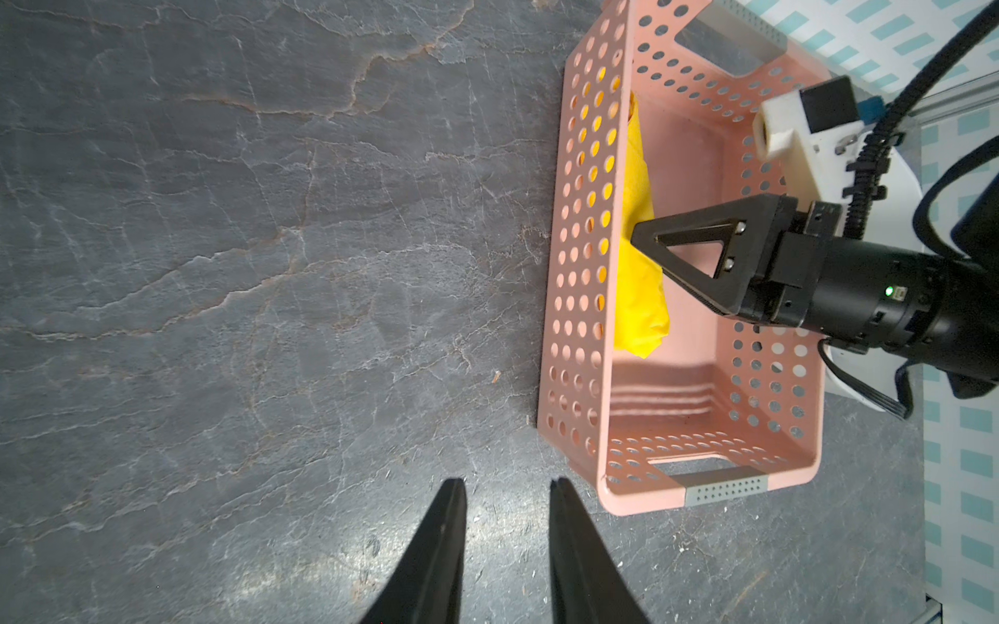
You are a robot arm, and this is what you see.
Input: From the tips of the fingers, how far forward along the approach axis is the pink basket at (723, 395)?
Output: 0.191 metres.
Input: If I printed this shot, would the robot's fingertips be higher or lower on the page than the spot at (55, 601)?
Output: Higher.
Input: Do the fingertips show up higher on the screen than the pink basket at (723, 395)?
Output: No.
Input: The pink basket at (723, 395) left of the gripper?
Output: No.
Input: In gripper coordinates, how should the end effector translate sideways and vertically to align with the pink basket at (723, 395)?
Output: 0.206 metres to the right, 0.132 metres down.
